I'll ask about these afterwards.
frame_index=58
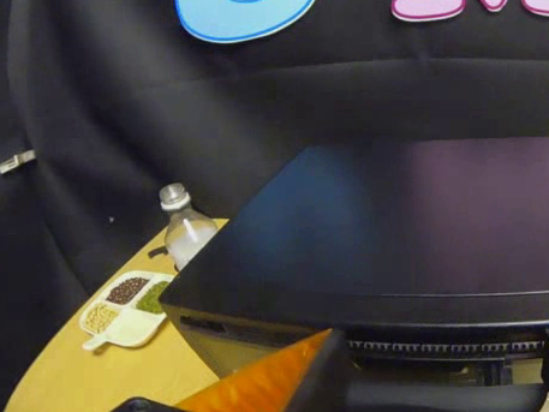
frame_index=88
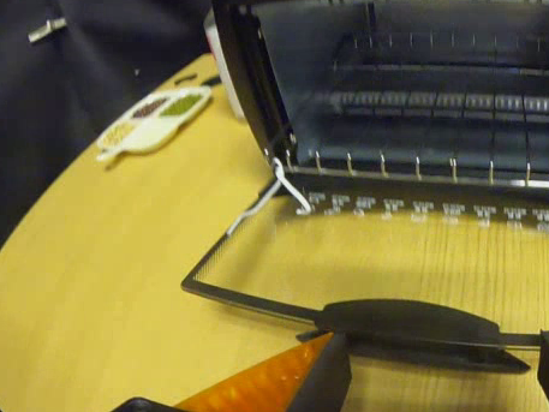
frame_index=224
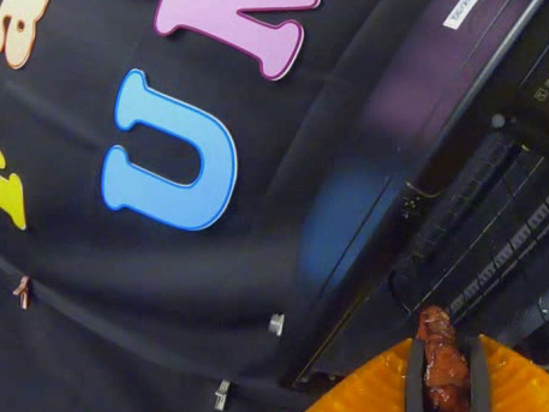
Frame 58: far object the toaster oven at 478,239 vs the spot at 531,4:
spot at 531,4
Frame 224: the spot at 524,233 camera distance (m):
0.25
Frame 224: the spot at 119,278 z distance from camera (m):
0.98
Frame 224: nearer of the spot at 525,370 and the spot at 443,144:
spot at 525,370
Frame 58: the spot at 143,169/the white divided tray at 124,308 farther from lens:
spot at 143,169
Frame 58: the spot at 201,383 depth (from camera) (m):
0.36
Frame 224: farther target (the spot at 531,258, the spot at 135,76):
spot at 135,76
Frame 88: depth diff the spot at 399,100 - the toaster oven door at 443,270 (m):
0.08
